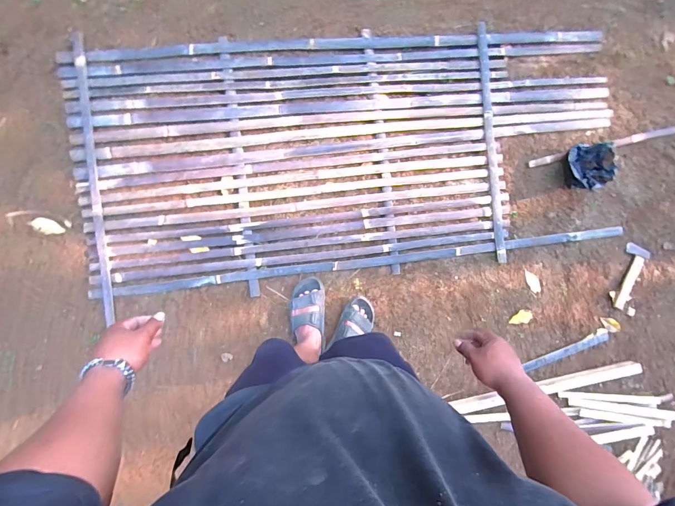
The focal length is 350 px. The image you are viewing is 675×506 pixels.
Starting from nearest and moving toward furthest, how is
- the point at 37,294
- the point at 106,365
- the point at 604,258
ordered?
1. the point at 106,365
2. the point at 37,294
3. the point at 604,258

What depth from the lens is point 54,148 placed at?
3.826ft

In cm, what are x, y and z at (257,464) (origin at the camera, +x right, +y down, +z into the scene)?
(-4.6, 12.2, 20.0)

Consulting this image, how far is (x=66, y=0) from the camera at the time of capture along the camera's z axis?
1165 millimetres

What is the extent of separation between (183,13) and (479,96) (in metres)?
1.07

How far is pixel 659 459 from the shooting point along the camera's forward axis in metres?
1.26

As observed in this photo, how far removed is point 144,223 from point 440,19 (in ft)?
4.17

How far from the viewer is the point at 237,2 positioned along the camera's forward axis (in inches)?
48.50

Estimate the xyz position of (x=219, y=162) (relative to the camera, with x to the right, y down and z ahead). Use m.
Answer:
(-0.396, -0.303, 1.211)

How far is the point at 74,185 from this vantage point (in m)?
1.17

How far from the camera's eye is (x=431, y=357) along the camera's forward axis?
128.2 centimetres

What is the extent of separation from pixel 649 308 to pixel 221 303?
165.3 centimetres

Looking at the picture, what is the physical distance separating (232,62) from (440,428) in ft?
4.26

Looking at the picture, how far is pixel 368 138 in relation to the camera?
1.26m

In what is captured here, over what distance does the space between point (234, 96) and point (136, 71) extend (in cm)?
31.4

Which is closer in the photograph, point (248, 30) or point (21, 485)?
point (21, 485)

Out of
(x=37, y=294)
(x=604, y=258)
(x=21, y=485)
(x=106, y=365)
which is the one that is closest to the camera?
(x=21, y=485)

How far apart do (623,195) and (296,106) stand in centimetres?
132.0

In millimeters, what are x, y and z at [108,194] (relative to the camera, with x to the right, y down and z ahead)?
(-746, -189, 1187)

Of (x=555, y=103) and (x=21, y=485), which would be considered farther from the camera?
(x=555, y=103)

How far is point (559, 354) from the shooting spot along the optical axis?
50.50 inches

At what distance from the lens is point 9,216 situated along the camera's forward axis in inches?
45.74

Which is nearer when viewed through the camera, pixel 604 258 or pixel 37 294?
pixel 37 294
